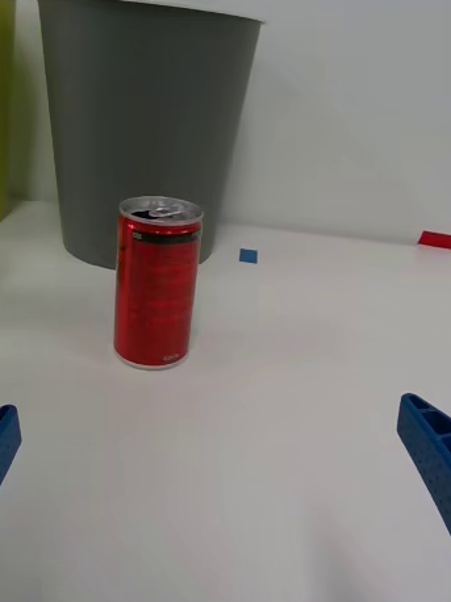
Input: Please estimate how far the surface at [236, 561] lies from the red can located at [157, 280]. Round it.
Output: 0.16m
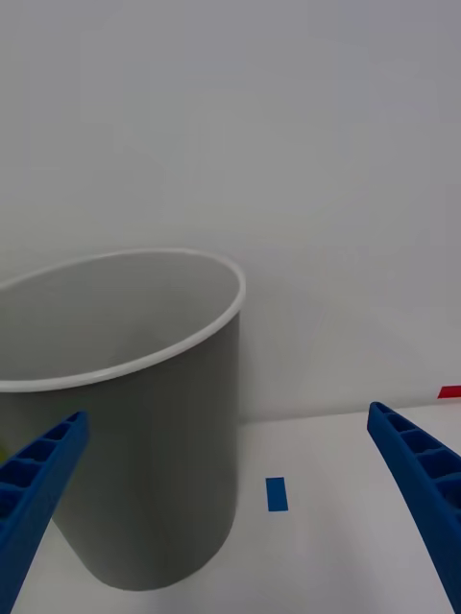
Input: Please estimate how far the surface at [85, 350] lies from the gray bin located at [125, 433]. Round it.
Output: 0.18m
